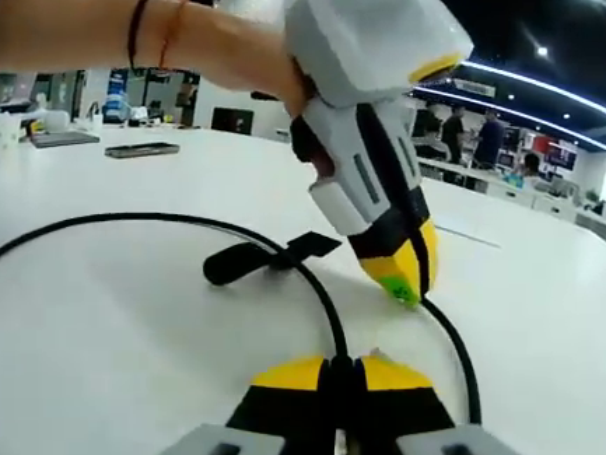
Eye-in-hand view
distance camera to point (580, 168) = 3646 mm
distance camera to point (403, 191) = 164 mm
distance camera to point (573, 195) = 1988 mm
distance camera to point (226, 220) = 280 mm
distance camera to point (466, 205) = 570 mm
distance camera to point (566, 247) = 385 mm
